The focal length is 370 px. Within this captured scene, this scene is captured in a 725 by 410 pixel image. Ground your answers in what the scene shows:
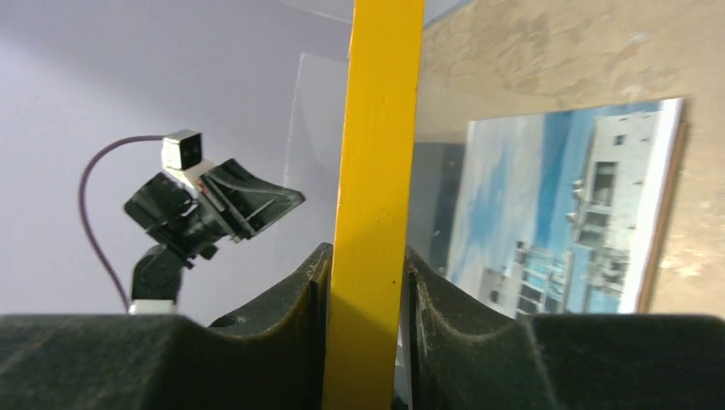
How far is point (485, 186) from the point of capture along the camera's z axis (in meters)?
0.538

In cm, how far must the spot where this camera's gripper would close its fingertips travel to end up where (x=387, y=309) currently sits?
4.9

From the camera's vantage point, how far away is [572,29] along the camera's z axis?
423mm

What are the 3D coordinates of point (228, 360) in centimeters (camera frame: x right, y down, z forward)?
(-1.7, 1.8, 4.3)

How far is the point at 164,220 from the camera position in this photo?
0.497 m

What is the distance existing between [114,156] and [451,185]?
26.19 inches

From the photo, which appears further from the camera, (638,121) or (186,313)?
(186,313)

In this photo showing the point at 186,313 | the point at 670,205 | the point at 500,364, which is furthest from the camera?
the point at 186,313

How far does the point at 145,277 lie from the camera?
489 mm

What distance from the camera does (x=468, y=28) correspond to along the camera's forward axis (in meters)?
0.611

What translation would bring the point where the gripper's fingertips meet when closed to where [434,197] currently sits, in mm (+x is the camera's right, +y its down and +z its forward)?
(106, -37, 443)

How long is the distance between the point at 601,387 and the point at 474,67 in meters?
0.630

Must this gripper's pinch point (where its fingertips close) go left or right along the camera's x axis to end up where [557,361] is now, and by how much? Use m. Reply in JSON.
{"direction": "right", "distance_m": 0.018}

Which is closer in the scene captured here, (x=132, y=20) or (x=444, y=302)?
(x=444, y=302)

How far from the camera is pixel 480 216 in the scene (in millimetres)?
544

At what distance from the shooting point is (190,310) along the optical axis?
82.5 centimetres

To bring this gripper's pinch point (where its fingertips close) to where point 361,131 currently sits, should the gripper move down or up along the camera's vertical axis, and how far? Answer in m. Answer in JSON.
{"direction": "up", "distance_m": 0.038}

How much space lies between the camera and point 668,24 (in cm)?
32.8

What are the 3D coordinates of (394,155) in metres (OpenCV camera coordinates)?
(0.007, -0.016, 0.105)

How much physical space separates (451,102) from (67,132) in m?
0.733

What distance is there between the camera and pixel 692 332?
1.30 inches

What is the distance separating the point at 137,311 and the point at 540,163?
55.3 cm

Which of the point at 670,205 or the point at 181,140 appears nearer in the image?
the point at 670,205

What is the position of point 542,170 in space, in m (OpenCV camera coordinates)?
(0.207, -0.049, 0.441)

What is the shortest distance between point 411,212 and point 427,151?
110 mm

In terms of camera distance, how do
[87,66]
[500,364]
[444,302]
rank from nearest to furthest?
[500,364], [444,302], [87,66]

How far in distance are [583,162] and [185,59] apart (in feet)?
2.475
